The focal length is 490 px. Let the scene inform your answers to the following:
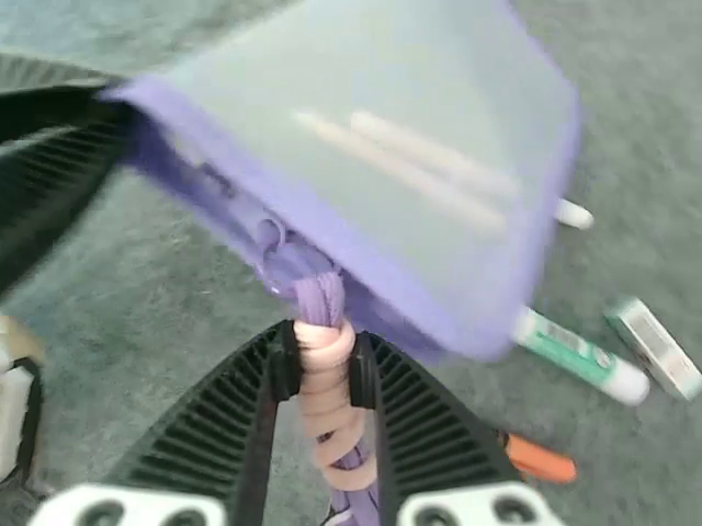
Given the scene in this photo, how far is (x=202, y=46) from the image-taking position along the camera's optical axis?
0.883 ft

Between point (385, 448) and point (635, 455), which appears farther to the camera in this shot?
point (635, 455)

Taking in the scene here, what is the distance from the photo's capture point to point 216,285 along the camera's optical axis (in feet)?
0.870

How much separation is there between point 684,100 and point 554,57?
8.0 centimetres

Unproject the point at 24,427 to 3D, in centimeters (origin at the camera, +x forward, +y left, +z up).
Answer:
(25.5, 17.4, -8.5)

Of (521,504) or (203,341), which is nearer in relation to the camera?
(521,504)

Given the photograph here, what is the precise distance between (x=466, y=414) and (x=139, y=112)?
0.117m

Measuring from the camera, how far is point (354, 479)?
139 mm

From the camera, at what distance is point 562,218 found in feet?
0.902

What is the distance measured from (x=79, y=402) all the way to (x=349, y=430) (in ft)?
0.644

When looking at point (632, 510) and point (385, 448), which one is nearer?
point (385, 448)

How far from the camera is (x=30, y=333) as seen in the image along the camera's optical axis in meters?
0.259

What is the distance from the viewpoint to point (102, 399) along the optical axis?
26.1cm

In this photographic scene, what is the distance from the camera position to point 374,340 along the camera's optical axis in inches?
4.89

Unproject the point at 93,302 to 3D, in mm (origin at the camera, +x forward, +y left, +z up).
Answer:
(261, 141, -21)

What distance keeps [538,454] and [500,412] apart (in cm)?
2.7

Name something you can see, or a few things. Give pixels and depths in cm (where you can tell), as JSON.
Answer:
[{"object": "orange-tipped pen", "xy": [538, 461], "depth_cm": 26.1}, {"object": "zipper pull cord", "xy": [324, 330]}]

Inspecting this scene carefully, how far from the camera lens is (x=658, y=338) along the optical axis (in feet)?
0.867
